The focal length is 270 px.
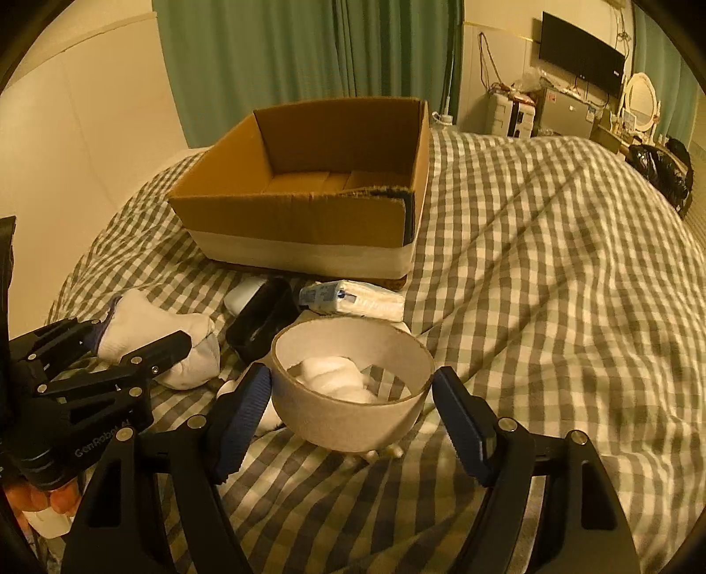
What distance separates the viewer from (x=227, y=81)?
2.504ft

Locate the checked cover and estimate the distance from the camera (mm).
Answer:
[552,287], 177 mm

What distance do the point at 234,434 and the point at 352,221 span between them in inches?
5.73

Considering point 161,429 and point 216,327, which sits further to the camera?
point 216,327

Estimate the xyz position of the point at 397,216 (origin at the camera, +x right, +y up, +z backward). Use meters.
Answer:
(0.029, 0.051, -0.166)

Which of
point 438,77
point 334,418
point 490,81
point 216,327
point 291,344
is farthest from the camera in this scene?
point 438,77

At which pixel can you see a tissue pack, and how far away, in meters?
(353, 300), 0.177 meters

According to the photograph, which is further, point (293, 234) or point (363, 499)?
point (293, 234)

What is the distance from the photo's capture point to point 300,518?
4.05 inches

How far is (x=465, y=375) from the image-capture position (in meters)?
0.171

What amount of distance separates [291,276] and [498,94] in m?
1.847

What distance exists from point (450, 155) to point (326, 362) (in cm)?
34.2

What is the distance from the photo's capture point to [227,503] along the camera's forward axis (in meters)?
0.111

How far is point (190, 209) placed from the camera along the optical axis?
197mm

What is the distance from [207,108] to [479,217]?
3.443 feet

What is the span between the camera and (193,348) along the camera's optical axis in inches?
6.23

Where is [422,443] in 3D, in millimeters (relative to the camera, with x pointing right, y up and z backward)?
(38, -77, -127)

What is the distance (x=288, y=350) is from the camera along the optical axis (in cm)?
13.6

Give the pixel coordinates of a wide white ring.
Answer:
(353, 424)

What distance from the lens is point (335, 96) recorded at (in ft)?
5.467
